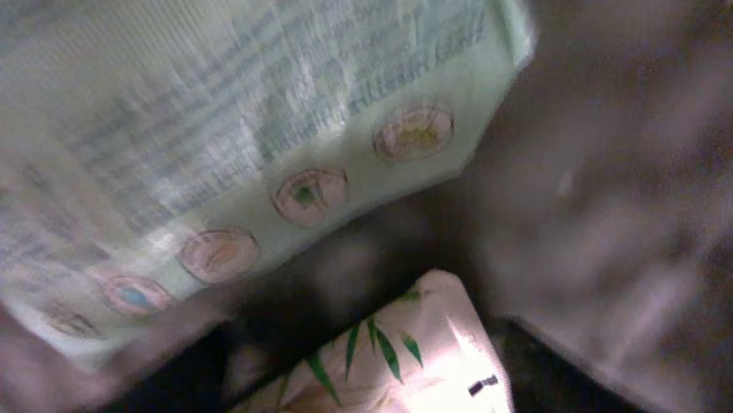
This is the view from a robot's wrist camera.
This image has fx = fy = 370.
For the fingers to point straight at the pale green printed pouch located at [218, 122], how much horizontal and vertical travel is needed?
left by 0.020 m, then up by 0.060 m

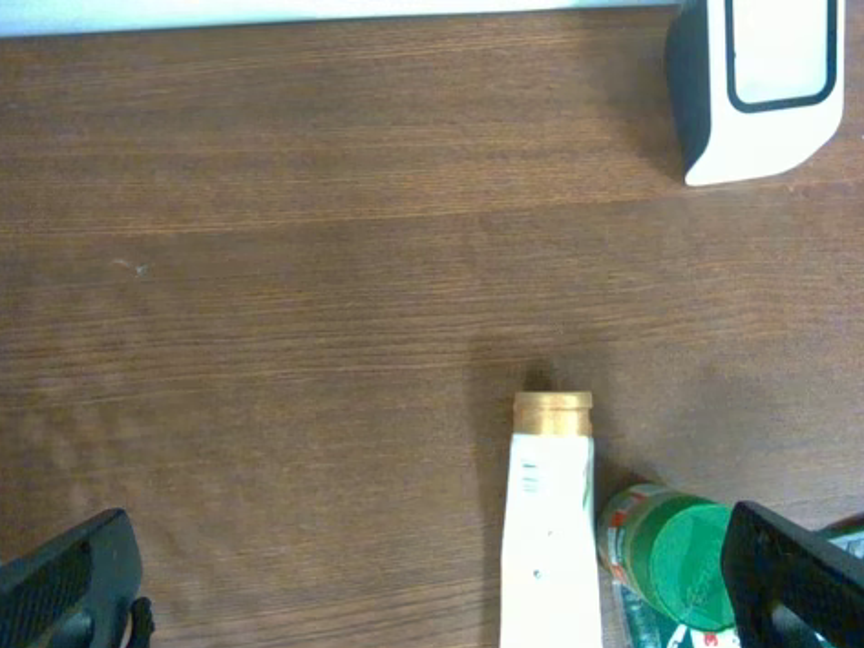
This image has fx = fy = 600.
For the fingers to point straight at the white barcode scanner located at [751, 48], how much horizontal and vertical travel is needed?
right by 0.192 m, then up by 0.069 m

